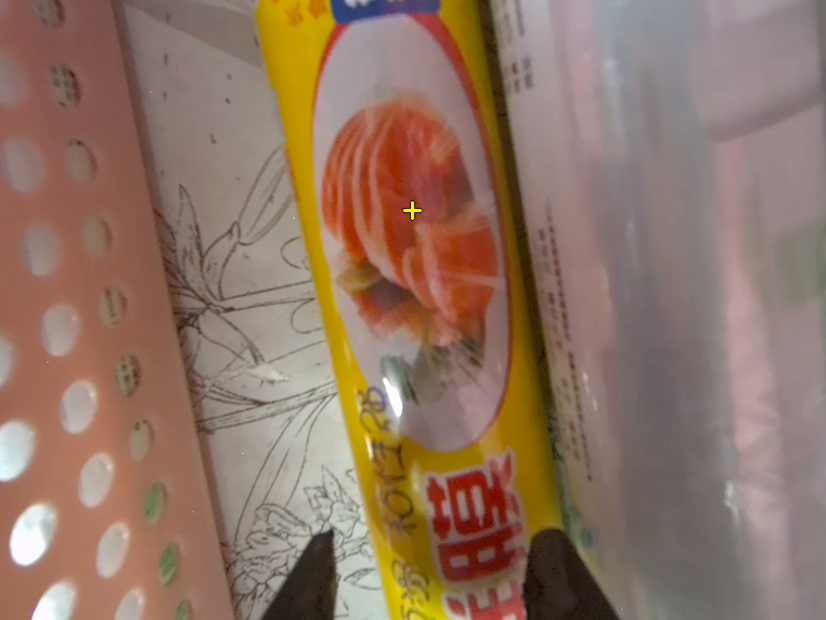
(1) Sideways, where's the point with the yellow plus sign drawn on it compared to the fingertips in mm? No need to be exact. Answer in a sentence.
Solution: 5 mm left to line up with the point with the yellow plus sign drawn on it.
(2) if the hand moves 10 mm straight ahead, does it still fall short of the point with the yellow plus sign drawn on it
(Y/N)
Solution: Y
